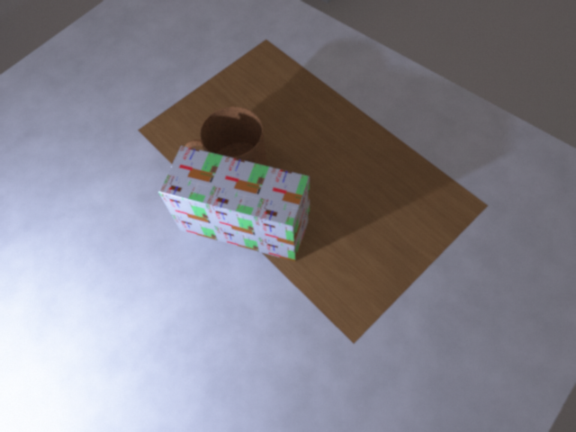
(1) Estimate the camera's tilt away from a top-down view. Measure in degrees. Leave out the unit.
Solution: 27
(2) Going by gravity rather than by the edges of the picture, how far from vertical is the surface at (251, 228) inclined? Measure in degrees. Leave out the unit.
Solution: 0
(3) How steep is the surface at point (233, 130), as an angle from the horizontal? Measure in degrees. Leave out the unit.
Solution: 89
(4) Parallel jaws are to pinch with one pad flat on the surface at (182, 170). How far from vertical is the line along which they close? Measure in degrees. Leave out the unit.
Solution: 0
